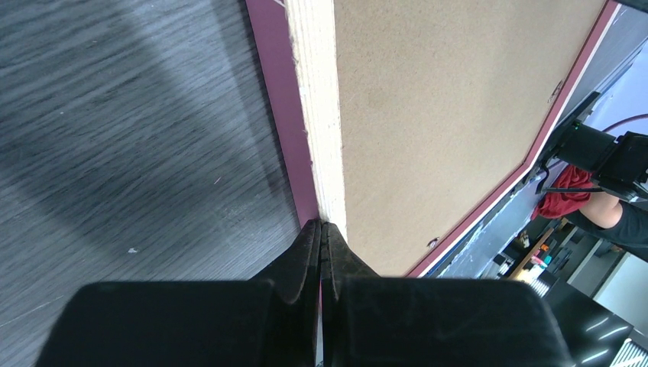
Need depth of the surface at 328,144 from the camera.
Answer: Close to 0.117m.
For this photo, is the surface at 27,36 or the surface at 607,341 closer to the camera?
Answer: The surface at 27,36 sits closer.
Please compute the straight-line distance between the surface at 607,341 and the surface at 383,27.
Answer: Roughly 3.771m.
